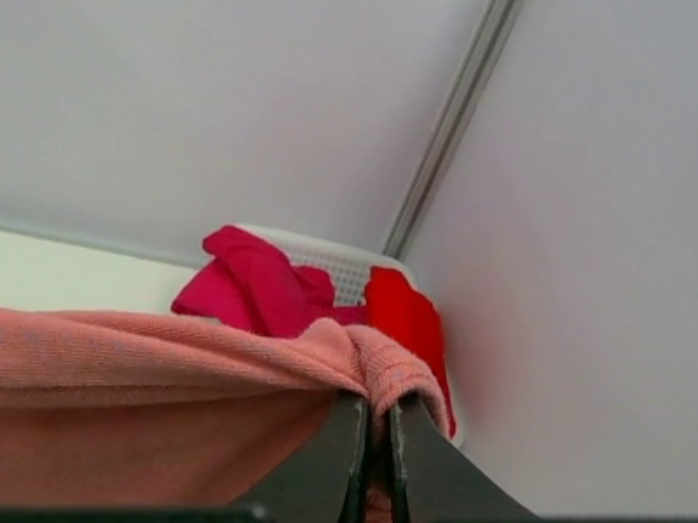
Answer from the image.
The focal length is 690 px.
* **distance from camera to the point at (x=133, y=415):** 15.0 centimeters.
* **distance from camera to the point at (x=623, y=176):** 57.9 centimeters.
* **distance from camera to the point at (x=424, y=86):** 89.4 centimeters.
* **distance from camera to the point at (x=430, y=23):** 84.9 centimeters.
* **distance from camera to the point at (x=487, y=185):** 81.0 centimeters.
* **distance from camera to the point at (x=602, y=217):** 59.2 centimeters.
